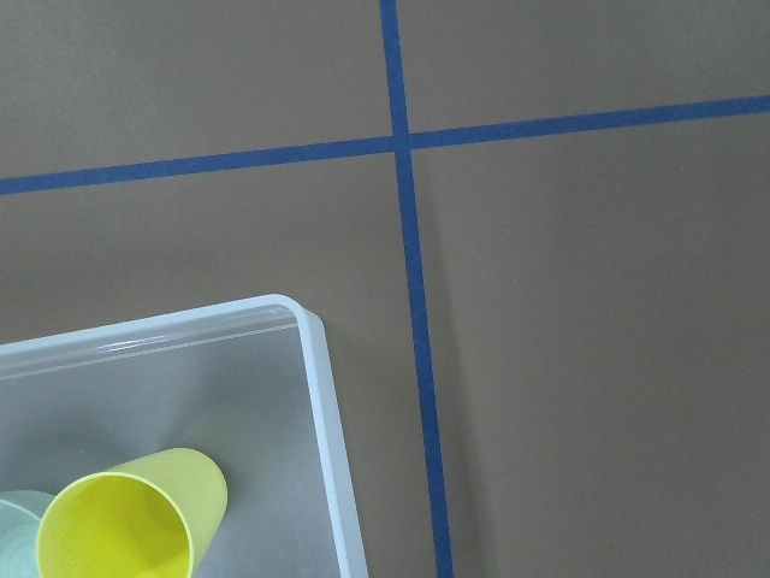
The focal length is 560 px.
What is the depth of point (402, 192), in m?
0.338
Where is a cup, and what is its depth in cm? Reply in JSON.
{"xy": [126, 519], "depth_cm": 30.6}
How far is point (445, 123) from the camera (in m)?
0.338
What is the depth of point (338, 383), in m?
0.339
